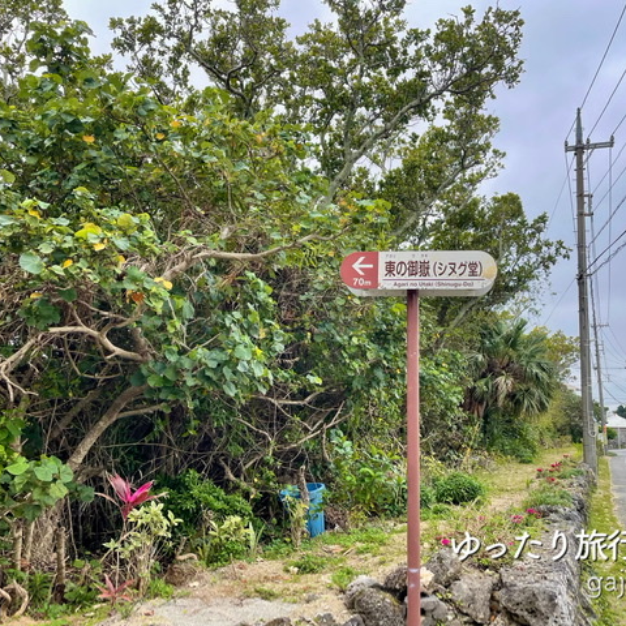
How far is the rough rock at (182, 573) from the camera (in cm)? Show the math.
Edge pixels: (165, 573), (198, 573)
True size ≈ 31.3 cm
Size in the image = 198 − 165 = 33 px
Focal length ≈ 540 px
Distance = focal length × true size / size in the image = 540 × 31.3 / 33 = 512.2 cm
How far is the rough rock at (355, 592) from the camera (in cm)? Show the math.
Edge pixels: (345, 605), (374, 578)
True size ≈ 31.4 cm
Size in the image = √((374 − 345)² + (605 − 578)²) = 40 px
Distance = focal length × true size / size in the image = 540 × 31.4 / 40 = 423.9 cm
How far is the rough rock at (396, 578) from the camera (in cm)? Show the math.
Edge pixels: (403, 564), (403, 596)
True size ≈ 25.2 cm
Size in the image = 596 − 564 = 32 px
Distance = focal length × true size / size in the image = 540 × 25.2 / 32 = 425.2 cm
